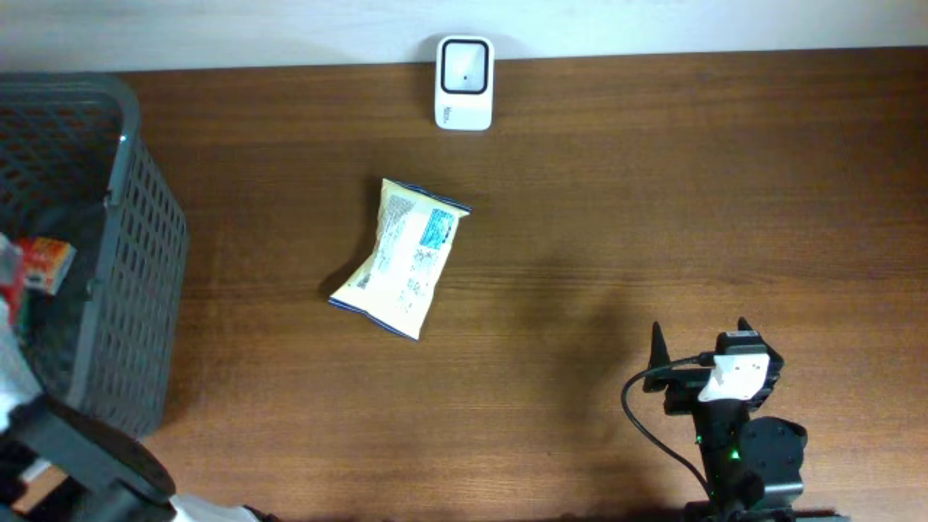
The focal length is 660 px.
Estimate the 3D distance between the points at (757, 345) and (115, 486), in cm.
62.9
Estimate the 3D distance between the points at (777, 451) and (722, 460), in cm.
5.9
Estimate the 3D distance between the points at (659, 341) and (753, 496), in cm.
19.8
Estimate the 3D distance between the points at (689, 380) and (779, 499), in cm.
14.7
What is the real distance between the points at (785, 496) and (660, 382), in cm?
17.3
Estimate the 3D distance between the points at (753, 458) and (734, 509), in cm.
7.0
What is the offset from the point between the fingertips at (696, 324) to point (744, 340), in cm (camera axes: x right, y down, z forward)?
5.2, 1.7, -1.1
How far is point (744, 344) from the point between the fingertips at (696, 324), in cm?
5.7
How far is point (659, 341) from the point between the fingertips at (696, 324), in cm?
6.3
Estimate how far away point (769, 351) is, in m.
0.720
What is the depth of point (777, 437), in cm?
59.8
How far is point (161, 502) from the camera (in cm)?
48.9
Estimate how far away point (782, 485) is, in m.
0.573
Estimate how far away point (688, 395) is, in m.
0.704
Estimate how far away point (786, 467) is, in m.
0.582
